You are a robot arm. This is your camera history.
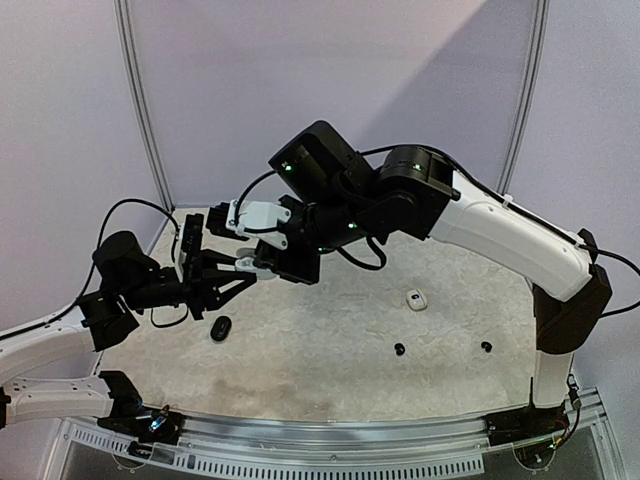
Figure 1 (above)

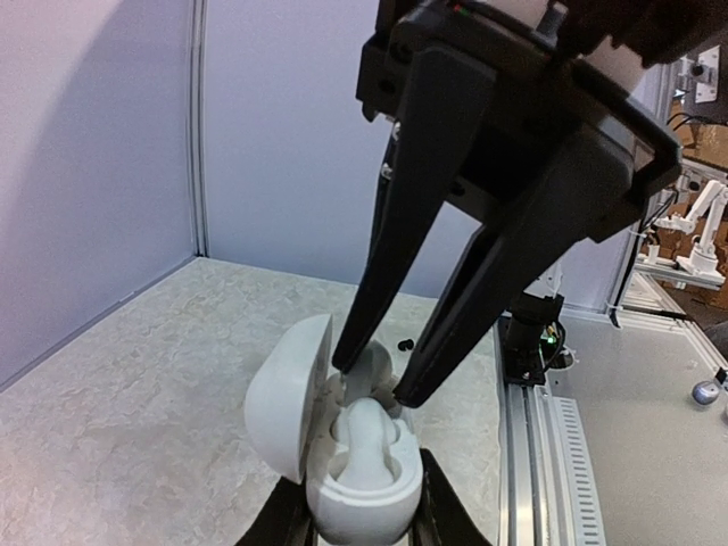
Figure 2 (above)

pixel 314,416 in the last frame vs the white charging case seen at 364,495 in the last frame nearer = The white charging case seen at 364,495 in the last frame
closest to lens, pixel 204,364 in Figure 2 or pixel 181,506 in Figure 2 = Pixel 181,506 in Figure 2
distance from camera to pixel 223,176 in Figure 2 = 892 millimeters
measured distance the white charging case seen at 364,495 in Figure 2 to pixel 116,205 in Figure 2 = 795 millimeters
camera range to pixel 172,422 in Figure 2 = 432 millimeters
